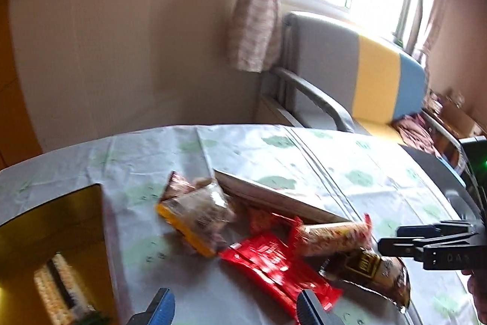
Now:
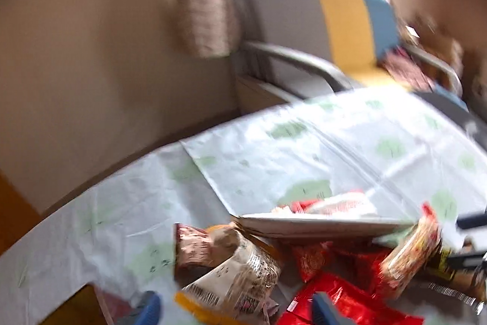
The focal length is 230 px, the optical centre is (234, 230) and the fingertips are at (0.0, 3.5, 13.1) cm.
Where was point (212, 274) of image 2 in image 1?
[187, 196]
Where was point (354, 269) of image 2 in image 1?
[288, 233]
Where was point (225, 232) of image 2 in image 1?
[205, 180]
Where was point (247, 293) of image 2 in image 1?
[205, 213]
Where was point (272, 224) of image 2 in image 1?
[238, 182]
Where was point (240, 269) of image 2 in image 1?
[206, 197]
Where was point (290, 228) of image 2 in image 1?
[250, 191]
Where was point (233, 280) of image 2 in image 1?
[199, 202]
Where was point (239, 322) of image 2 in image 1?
[194, 237]
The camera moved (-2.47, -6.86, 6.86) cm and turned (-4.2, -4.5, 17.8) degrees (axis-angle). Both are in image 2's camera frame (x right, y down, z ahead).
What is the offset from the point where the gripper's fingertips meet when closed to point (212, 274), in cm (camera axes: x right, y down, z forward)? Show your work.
Same point in image 1: (187, 196)
Lens distortion: small
Without the rotation = (187, 196) rotated by (4.2, 4.5, -17.8) degrees = (194, 193)
Disparity in y = 193 - 274 = -81 px
Pixels from centre = 193 - 230 = -37 px
Depth = (focal length · move down - pixels from centre · move ahead) / disparity = (230 · (-6.86) - (-37) · 6.86) / (-81) = (-1577.8 - (-253.82)) / (-81) = -1323.98 / (-81) = 16.3 cm
Right of the camera = (x - centre x) · depth / focal length = (212 - 234) · 16.3 / 230 = -1.6 cm
Down from the camera = (y - centre y) · depth / focal length = (274 - 230) · 16.3 / 230 = 3.1 cm
Offset = (right, down, depth) - fingertips = (-1.6, 3.1, 16.3) - (0.0, 3.5, 13.1) = (-1.6, -0.4, 3.2) cm
Would the fingertips close on that exact spot? no
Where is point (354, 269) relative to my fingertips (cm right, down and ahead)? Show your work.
Same point in image 1: (288, 233)
Lens distortion: large, but it mostly cancels out here
Without the rotation = (288, 233) rotated by (4.2, 4.5, -17.8) degrees = (303, 196)
Disparity in y = 196 - 269 = -73 px
Pixels from centre = 196 - 230 = -34 px
Depth = (focal length · move down - pixels from centre · move ahead) / disparity = (230 · (-6.86) - (-34) · 6.86) / (-73) = (-1577.8 - (-233.24)) / (-73) = -1344.56 / (-73) = 18.4 cm
Right of the camera ≈ 10.8 cm
Down from the camera ≈ 3.5 cm
Offset = (right, down, depth) - fingertips = (10.8, 3.5, 18.4) - (0.0, 3.5, 13.1) = (10.8, 0.0, 5.3) cm
Would the fingertips close on that exact spot? no
